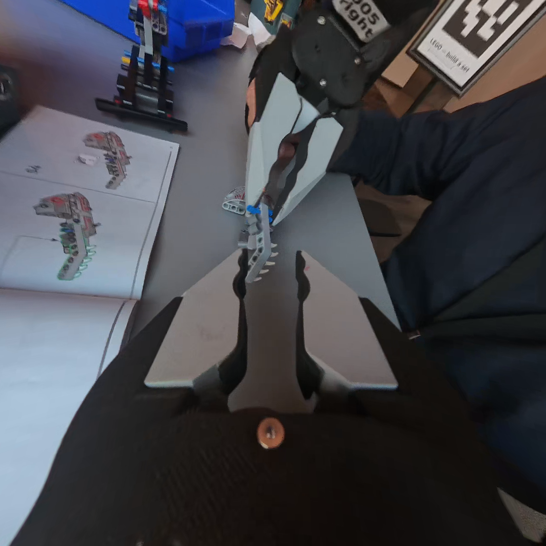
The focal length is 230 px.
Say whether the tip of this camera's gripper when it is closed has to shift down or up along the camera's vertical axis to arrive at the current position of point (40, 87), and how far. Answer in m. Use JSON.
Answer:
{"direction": "up", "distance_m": 0.174}

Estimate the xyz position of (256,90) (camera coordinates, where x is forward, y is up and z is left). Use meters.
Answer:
(0.167, 0.133, 0.012)

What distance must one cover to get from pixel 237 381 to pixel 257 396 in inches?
3.70

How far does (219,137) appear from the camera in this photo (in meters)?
0.301

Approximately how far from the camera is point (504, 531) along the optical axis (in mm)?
41

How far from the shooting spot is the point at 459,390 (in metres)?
0.249

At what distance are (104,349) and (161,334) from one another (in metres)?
0.074

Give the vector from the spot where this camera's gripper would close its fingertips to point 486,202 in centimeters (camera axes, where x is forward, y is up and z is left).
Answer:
(10.8, 6.5, -24.3)

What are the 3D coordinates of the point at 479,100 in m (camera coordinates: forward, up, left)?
(3.298, 2.483, -2.978)

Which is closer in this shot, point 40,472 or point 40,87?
point 40,472

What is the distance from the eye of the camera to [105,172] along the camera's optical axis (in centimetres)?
20.7

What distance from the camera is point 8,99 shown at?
182 millimetres

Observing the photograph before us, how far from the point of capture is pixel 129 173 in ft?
0.710

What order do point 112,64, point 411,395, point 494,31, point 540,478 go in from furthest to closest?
point 494,31 → point 112,64 → point 540,478 → point 411,395

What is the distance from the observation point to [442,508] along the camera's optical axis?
40mm

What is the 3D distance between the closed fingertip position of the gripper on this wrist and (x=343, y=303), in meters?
0.073

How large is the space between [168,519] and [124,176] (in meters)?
0.247

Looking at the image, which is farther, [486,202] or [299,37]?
[486,202]

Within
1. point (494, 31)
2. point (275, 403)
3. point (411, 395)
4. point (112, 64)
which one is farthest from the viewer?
point (494, 31)

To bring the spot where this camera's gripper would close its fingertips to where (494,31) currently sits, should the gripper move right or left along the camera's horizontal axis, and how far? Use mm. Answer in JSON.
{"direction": "right", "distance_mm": 639}

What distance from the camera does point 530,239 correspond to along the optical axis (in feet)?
0.738

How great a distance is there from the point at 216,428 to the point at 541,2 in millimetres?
1169

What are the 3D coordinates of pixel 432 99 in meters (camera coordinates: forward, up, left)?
(3.895, 2.957, -2.710)

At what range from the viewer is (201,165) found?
10.25 inches

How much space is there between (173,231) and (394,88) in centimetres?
574.6

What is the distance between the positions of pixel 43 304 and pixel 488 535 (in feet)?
0.614

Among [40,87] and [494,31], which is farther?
[494,31]
